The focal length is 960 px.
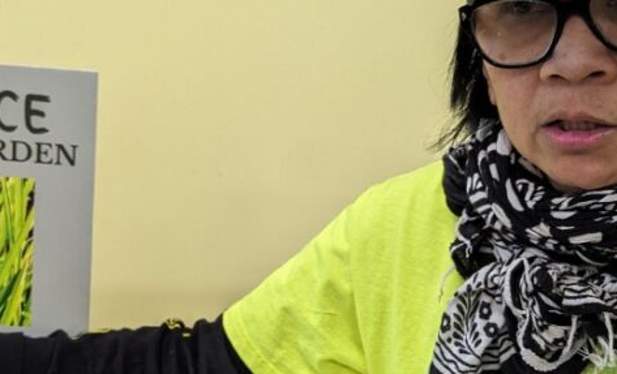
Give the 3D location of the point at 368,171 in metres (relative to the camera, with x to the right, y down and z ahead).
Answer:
(0.08, -0.02, 1.25)

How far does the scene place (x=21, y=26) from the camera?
1.20 metres

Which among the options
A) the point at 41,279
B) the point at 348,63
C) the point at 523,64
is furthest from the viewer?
the point at 348,63

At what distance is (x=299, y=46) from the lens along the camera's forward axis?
120 centimetres

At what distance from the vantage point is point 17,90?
88cm

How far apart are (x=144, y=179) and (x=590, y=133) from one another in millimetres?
659

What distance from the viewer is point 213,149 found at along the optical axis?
124cm

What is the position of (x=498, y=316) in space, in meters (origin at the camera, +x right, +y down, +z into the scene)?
(0.17, 0.11, 0.85)

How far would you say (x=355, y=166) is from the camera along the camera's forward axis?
1.24m

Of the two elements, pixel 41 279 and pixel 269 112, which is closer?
pixel 41 279

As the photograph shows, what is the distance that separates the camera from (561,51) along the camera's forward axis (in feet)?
2.47

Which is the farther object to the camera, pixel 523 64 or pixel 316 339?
pixel 316 339

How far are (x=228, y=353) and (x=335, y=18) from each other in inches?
17.1

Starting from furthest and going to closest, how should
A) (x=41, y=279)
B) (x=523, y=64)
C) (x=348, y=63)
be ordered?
(x=348, y=63)
(x=41, y=279)
(x=523, y=64)

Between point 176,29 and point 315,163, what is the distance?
0.80ft

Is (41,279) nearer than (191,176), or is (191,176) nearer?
(41,279)

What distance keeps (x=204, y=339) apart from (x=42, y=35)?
1.48 feet

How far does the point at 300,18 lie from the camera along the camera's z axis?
3.90ft

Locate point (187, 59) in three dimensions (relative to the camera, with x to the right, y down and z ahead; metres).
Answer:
(-0.15, -0.16, 1.21)

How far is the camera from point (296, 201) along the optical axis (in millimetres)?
1258

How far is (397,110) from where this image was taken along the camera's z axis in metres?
1.22

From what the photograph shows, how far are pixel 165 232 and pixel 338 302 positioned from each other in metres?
0.36

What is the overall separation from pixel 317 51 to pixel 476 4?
0.43 metres
